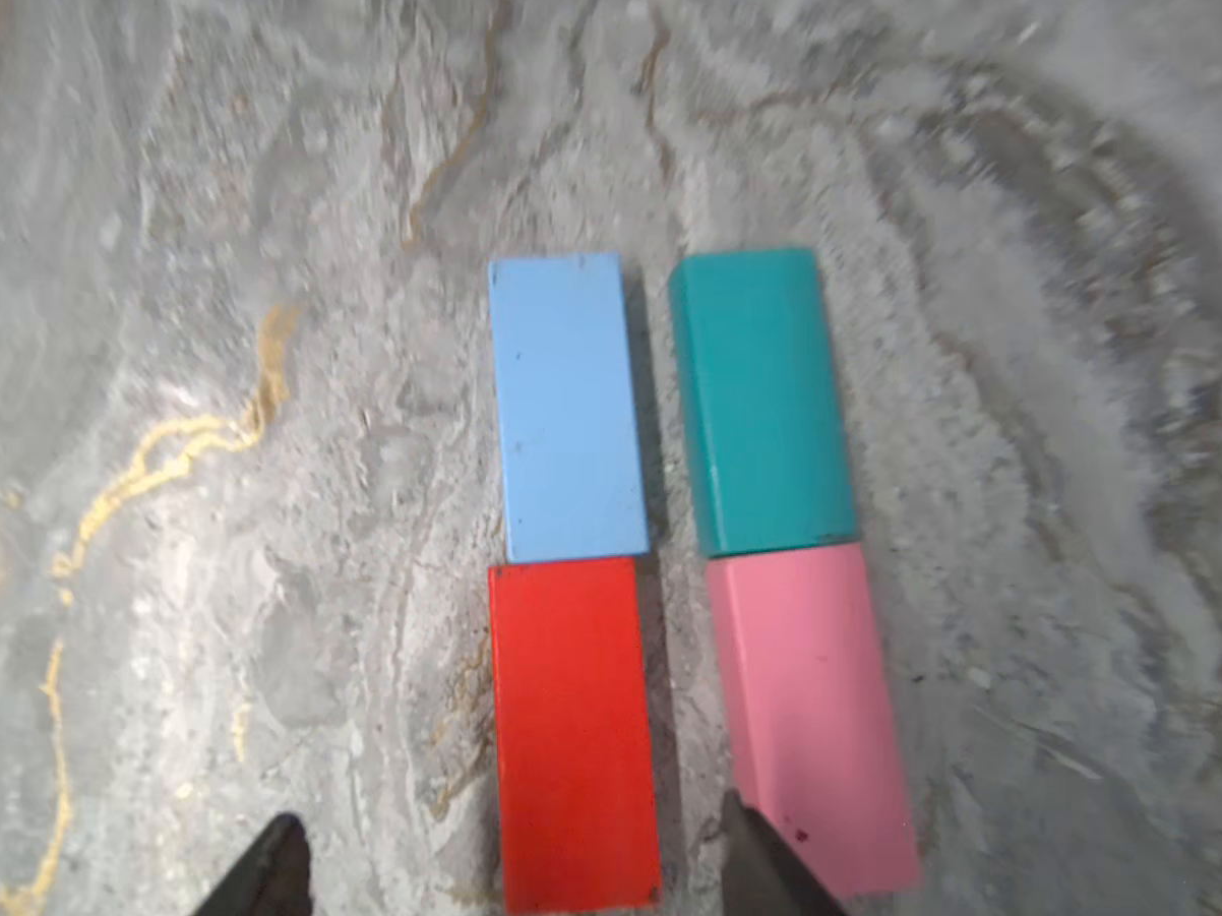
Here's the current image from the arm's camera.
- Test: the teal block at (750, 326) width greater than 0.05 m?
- Nope.
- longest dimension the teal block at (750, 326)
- 0.058 m.
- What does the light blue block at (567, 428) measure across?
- 0.027 m.
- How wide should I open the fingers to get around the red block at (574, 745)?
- 0.029 m.
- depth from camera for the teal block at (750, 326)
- 0.142 m.
